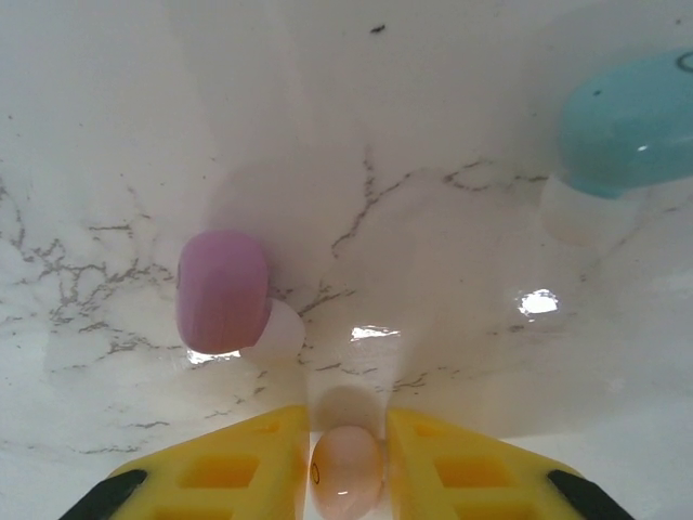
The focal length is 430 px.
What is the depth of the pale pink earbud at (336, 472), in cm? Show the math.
Real size ≈ 1.6 cm
Opposite edges: (310, 472), (383, 472)
Size in pixels = 383 − 310 = 73 px
Depth = focal length × real size / size in pixels = 430 × 1.6 / 73 = 9.4 cm
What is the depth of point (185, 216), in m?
0.07
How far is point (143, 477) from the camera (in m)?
0.06
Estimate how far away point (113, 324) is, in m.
0.09
